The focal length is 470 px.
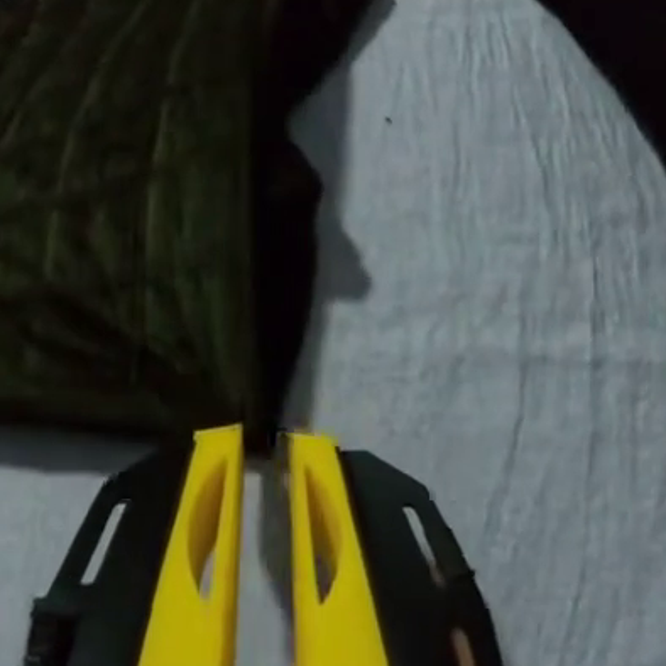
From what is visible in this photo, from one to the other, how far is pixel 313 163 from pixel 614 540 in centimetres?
21.6

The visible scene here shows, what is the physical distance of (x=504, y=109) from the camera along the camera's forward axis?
23.3cm

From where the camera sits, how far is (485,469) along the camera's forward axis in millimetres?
172

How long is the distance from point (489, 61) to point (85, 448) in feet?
0.978

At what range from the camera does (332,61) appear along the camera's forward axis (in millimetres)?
266

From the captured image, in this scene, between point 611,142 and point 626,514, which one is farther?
point 611,142

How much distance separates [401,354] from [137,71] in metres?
0.208

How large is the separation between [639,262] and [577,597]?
0.473 feet

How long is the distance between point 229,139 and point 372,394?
0.402ft

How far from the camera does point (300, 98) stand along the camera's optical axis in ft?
0.847

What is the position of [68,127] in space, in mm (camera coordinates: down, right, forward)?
(-122, -139, 230)

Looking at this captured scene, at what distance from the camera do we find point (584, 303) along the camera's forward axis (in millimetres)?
190

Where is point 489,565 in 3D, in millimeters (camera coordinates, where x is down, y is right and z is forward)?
(83, 61, 158)

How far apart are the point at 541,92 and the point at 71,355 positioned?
10.65 inches

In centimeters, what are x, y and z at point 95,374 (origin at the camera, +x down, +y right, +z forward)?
(1.4, -10.2, 18.8)

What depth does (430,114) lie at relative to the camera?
0.238 meters

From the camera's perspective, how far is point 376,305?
0.668 feet

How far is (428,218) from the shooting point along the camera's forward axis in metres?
0.215

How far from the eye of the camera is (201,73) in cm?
21.6
